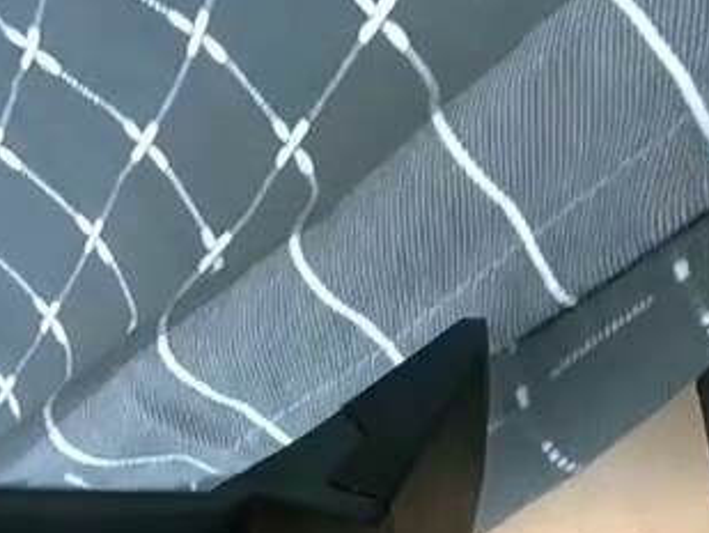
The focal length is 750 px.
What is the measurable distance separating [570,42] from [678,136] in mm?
22

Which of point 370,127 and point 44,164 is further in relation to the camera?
point 44,164

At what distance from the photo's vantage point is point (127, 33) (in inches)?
7.13

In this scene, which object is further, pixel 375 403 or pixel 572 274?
pixel 572 274

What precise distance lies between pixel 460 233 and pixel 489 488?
0.136 feet

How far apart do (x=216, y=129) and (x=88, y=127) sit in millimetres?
44

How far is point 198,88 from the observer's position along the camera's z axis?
6.72 inches

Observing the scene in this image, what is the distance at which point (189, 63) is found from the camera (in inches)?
6.73

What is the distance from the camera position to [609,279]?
102 millimetres

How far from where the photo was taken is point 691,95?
90 mm

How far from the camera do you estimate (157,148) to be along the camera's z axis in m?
0.182

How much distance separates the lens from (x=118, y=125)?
0.190 metres

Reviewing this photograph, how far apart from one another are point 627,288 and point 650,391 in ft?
0.049

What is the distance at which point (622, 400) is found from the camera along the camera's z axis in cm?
10.3

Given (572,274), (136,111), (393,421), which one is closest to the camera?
(393,421)

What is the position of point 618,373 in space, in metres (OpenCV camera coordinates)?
(0.038, 0.015, 0.102)

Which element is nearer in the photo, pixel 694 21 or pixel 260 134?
pixel 694 21

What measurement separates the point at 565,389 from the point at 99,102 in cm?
13.7

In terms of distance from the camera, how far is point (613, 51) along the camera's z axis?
97 mm

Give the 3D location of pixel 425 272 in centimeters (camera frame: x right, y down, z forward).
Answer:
(1.2, 0.1, 12.1)

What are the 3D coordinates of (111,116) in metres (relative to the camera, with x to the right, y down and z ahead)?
(-0.056, -0.036, 0.190)

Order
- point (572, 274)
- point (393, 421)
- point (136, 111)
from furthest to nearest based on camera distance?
1. point (136, 111)
2. point (572, 274)
3. point (393, 421)

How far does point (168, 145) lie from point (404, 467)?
0.131 meters
